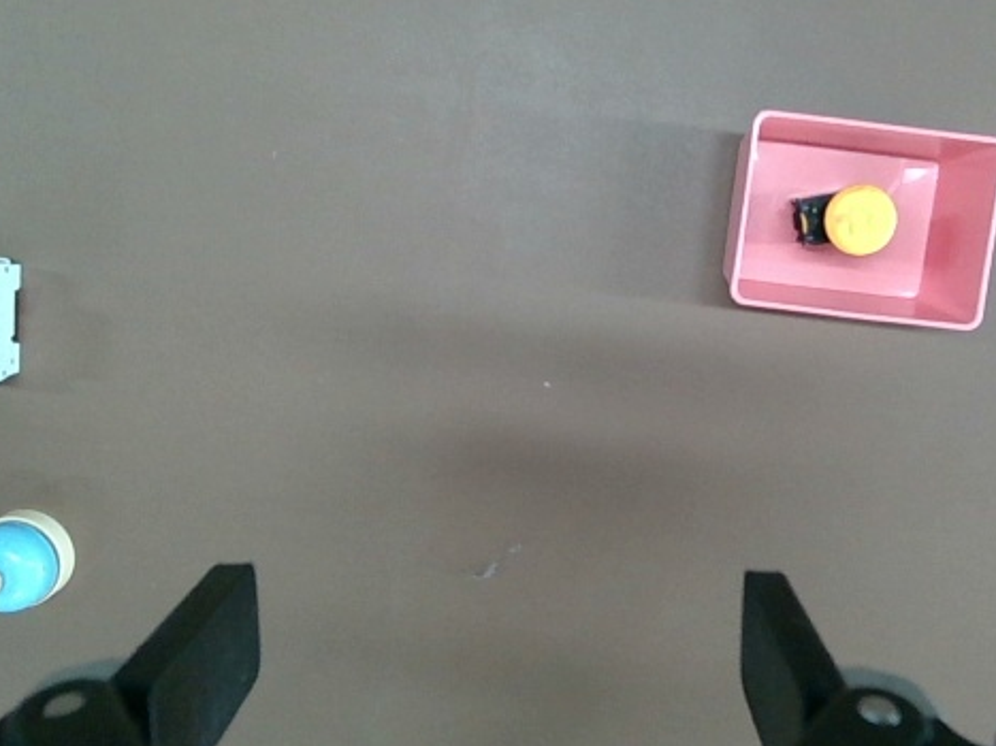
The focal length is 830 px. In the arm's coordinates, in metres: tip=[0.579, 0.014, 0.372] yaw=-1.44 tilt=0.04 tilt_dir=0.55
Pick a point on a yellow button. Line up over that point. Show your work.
Yellow button: pixel (862, 214)
Where the gripper would land: (550, 338)
Error right in the image ≈ 0.171 m
Error up in the image ≈ 0.077 m
Image right, in the arm's axes = (cos(yaw), sin(yaw)) = (cos(-1.44), sin(-1.44)) = (0.130, -0.991)
Image up, in the arm's axes = (-sin(yaw), cos(yaw)) = (0.991, 0.130)
Move = error right × image right + error up × image up = 0.171 × (0.130, -0.991) + 0.077 × (0.991, 0.130) = (0.099, -0.159) m
Goal = tip + move = (0.579, 0.014) + (0.099, -0.159) = (0.678, -0.145) m
Distance to move = √(0.099² + (-0.159)²) = 0.187 m
Lined up already (within 0.02 m)? 0.187 ≥ 0.02, so no
